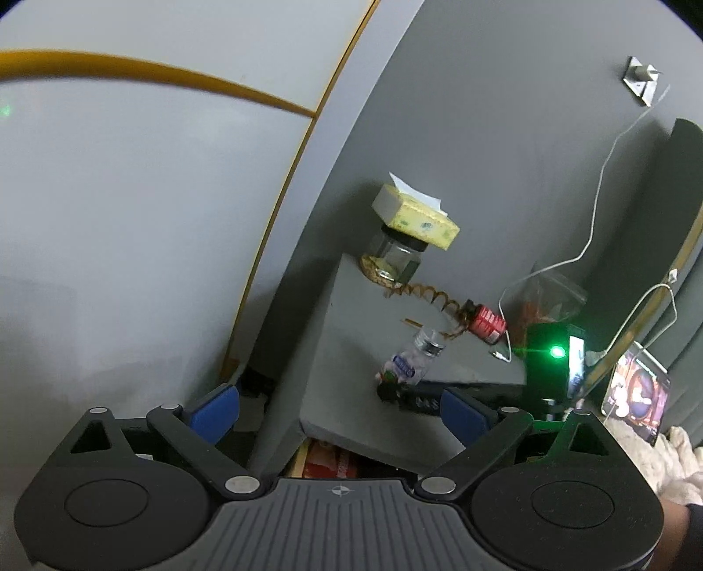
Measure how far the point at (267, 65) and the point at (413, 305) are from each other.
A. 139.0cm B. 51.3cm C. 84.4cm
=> B
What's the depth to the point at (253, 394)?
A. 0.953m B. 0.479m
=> A
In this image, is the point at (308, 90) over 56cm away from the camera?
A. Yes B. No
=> B
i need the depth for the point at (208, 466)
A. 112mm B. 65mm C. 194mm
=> B
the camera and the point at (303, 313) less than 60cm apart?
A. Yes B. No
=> B
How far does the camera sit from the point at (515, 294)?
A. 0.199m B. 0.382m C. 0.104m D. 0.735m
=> D
